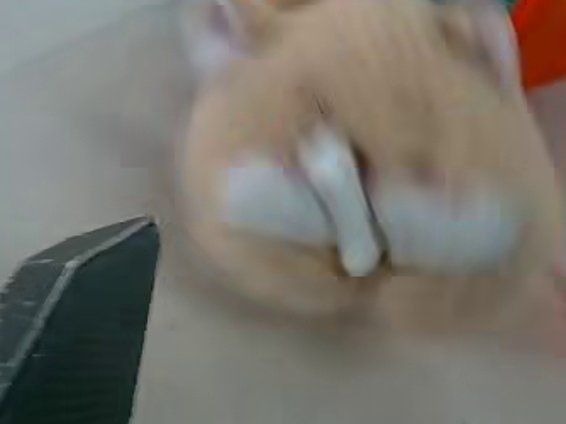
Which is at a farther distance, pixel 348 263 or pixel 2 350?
pixel 348 263

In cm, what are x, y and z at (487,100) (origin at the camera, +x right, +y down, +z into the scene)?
(4.1, -2.2, 13.2)

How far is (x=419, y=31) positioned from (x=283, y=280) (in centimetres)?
6.0

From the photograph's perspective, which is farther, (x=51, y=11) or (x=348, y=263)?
(x=51, y=11)

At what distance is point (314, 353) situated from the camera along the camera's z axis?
0.157 metres

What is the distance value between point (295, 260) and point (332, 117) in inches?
1.28

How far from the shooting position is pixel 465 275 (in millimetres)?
140

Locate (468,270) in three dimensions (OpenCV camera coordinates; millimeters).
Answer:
(39, 12, 138)

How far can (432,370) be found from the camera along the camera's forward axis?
0.160 m

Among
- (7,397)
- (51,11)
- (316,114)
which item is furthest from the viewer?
(51,11)

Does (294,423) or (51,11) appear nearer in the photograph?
(294,423)

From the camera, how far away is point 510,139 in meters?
0.133

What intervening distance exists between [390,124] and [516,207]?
0.031 metres

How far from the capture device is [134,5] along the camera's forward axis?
0.250 metres

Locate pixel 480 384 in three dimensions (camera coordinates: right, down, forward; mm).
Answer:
(48, 42, 159)

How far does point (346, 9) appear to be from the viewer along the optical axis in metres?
0.136

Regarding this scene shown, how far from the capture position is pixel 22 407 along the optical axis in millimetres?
64

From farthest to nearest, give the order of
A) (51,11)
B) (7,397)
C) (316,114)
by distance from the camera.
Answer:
(51,11) > (316,114) > (7,397)

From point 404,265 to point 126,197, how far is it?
80 mm

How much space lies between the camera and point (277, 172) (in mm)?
129

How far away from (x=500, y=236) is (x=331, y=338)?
5.0 cm

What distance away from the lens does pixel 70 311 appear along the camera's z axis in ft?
0.239
